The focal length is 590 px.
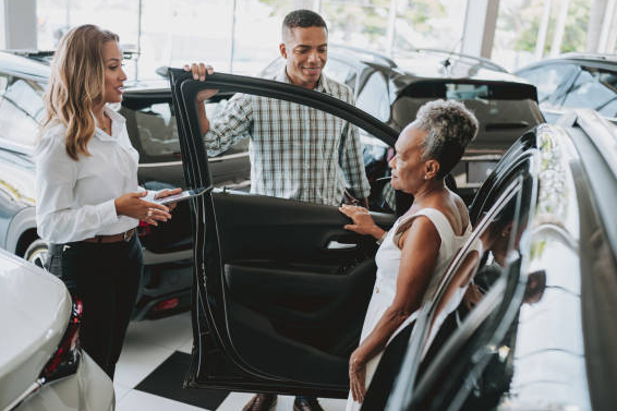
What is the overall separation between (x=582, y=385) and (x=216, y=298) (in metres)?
1.30

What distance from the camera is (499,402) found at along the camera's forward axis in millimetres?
666

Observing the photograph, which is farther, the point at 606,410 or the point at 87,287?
the point at 87,287

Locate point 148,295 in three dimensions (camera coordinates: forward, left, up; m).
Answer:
(2.45, 0.67, -0.38)

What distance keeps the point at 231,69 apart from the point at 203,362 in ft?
21.5

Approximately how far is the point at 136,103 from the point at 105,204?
108 centimetres

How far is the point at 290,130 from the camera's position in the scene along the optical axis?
6.93ft

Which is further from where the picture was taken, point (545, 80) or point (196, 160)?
point (545, 80)

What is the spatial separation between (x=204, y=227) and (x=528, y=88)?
286 cm

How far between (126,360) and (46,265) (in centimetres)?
95

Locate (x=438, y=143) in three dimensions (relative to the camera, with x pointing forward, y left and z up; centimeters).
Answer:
(139, -31, 15)

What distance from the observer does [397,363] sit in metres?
1.24

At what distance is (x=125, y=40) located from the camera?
24.3 feet

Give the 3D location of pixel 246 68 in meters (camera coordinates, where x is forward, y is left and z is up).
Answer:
(8.36, 0.88, 1.95)

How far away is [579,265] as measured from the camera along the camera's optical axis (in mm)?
672

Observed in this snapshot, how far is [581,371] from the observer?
566 millimetres

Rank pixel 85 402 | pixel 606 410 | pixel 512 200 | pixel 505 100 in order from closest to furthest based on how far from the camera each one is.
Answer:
pixel 606 410 < pixel 512 200 < pixel 85 402 < pixel 505 100

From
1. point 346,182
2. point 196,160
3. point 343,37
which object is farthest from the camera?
point 343,37

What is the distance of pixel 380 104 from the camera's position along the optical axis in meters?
3.65

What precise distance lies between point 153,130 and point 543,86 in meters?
4.00

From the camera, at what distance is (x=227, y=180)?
2.56 meters

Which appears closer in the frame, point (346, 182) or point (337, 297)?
point (337, 297)

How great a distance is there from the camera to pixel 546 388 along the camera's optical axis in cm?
59
